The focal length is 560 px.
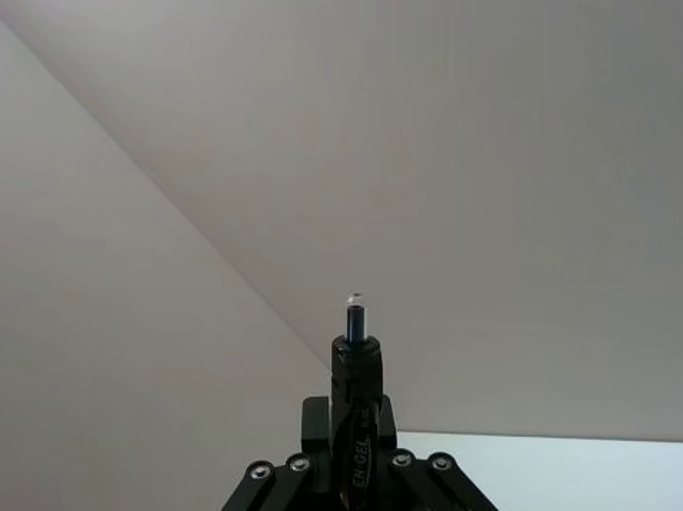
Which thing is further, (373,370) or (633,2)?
(633,2)

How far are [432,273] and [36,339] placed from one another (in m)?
0.509

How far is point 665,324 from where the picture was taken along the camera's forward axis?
0.407 m

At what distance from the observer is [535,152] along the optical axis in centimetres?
36.8

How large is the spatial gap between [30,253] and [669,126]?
72.0 cm

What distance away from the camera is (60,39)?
2.347 ft

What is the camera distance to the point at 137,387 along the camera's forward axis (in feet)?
2.495

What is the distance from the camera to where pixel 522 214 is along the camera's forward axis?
16.31 inches

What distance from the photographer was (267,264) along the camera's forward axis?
30.80 inches

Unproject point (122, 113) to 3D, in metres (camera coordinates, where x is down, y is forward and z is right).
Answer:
(-0.191, 0.744, -0.294)

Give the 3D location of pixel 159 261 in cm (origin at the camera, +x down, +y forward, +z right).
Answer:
(0.9, 81.0, -26.4)

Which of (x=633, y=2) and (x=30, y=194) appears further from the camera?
(x=30, y=194)

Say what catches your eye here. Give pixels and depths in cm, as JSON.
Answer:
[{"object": "pen", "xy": [357, 371], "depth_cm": 13.9}]

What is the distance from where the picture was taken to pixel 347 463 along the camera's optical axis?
14.2cm

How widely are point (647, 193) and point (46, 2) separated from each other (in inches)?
27.16

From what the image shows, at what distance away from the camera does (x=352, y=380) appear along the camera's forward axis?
0.456 feet

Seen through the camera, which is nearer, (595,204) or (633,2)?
(633,2)

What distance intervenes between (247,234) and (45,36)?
1.266 ft
